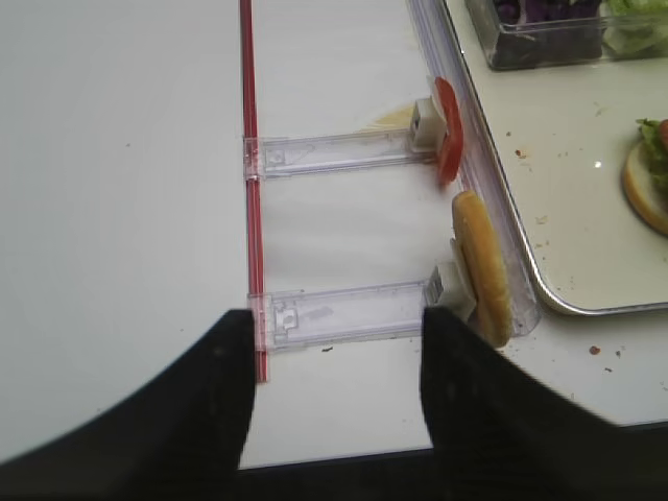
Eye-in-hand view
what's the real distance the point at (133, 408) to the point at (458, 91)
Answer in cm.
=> 41.3
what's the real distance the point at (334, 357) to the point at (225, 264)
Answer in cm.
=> 10.2
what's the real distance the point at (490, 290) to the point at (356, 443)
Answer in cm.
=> 12.2
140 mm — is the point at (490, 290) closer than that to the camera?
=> Nope.
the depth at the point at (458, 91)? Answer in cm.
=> 43.8
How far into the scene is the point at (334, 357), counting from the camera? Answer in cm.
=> 32.8
